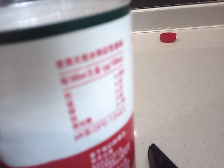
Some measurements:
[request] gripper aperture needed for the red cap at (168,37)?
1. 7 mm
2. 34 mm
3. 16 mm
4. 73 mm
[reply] 2. 34 mm
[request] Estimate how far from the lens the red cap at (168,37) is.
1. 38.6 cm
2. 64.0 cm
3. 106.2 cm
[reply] 1. 38.6 cm
